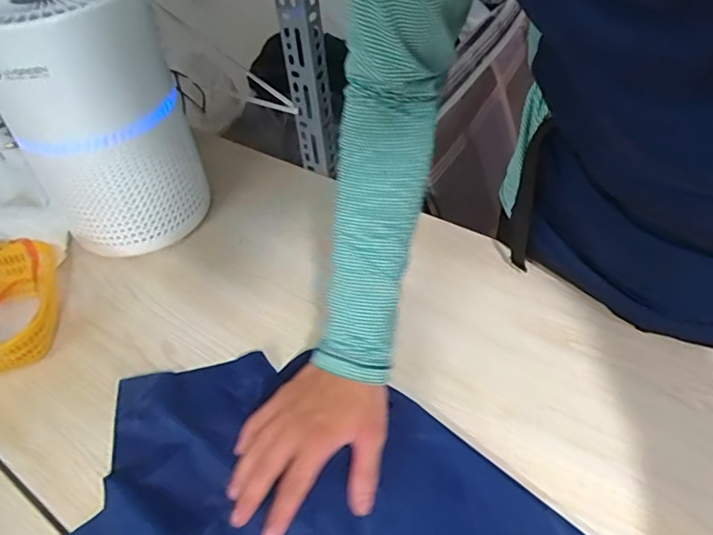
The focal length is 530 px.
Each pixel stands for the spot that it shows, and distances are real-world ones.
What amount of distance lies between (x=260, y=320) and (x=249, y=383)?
9.4 centimetres

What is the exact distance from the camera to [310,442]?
434mm

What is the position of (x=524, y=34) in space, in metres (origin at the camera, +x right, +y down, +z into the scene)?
(0.332, -0.462, 1.038)

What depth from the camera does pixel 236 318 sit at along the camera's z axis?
612 mm

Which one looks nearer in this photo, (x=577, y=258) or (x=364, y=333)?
(x=364, y=333)

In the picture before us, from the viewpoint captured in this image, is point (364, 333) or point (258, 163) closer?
point (364, 333)

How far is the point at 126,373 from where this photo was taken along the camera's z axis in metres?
0.57

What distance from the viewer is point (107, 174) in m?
0.60

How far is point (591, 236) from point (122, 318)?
0.53 m

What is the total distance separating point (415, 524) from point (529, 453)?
123 millimetres

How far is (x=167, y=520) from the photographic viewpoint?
1.480ft

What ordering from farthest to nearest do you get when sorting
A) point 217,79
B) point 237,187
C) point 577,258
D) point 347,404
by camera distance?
point 217,79, point 237,187, point 577,258, point 347,404

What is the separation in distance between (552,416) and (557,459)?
4.6 cm

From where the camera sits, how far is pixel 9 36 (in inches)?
18.85

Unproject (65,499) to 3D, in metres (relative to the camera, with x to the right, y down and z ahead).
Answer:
(-0.266, 0.212, 0.482)

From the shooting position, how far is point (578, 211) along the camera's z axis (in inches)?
19.57

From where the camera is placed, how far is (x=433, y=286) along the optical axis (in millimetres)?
604

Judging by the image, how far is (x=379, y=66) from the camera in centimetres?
39.7

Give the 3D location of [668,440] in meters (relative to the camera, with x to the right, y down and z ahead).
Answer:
(0.282, 0.156, 0.484)

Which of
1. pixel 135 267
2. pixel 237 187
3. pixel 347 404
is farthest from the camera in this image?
pixel 237 187

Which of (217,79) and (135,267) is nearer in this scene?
(135,267)

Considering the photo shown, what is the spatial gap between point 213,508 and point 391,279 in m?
0.25

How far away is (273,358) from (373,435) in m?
0.19
